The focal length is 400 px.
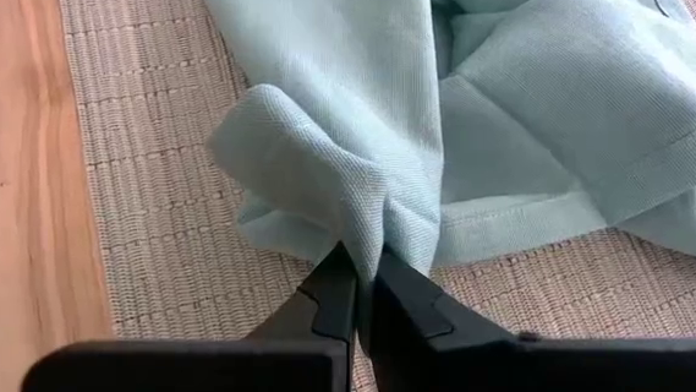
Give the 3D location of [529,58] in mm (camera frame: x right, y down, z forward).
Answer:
(63, -48, 141)

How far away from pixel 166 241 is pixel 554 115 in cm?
14.2

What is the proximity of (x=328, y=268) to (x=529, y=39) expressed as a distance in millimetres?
114

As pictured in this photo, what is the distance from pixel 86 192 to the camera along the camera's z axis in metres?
0.132

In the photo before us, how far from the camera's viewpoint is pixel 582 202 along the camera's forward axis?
0.487 ft

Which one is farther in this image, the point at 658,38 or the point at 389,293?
the point at 658,38

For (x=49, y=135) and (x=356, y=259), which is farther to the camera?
(x=49, y=135)

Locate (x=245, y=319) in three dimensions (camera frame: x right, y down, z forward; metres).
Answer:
(-0.035, 0.041, 0.131)

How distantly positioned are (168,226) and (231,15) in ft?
0.265

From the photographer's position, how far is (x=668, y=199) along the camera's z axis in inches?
5.56

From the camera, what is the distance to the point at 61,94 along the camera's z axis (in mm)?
140

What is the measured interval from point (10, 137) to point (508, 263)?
0.612 ft

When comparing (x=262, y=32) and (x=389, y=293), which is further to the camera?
(x=262, y=32)

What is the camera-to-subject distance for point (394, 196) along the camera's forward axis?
4.20 inches

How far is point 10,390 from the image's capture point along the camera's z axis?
113 mm

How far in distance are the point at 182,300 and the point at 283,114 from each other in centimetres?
7.2

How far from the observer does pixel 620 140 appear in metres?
0.140

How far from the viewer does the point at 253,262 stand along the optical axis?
13.7cm

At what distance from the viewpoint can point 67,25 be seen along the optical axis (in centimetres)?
14.7

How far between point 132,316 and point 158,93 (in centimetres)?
8.1

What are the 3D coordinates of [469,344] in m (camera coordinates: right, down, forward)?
(0.017, 0.021, 0.057)
